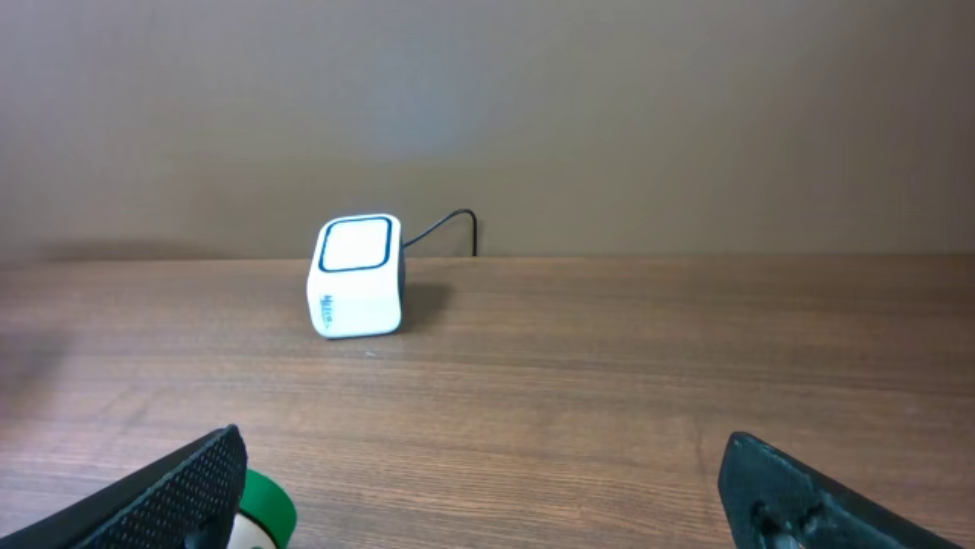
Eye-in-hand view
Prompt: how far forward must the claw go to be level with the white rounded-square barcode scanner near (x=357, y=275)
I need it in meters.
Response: The white rounded-square barcode scanner near (x=357, y=275): 0.365 m.

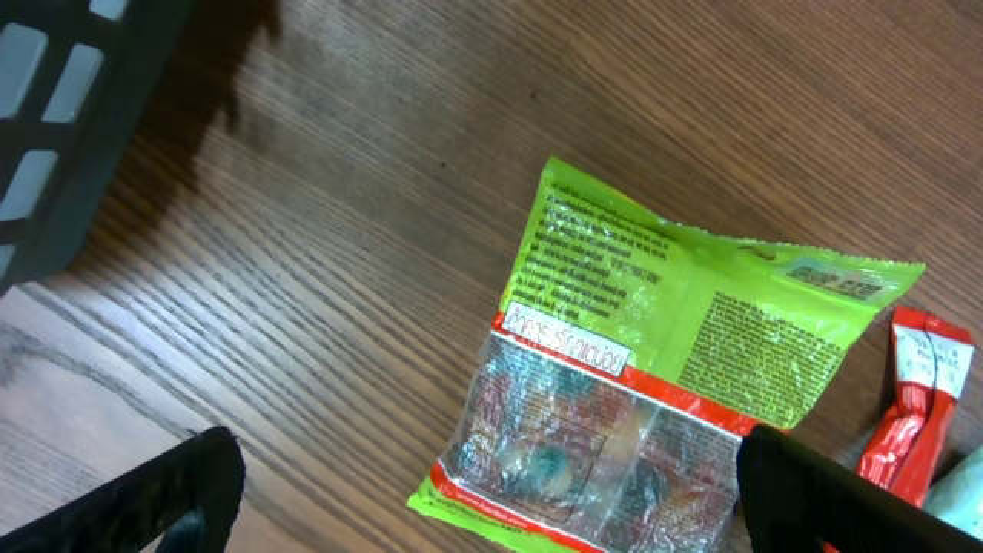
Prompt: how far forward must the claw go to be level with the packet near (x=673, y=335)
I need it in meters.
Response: The packet near (x=673, y=335): 0.089 m.

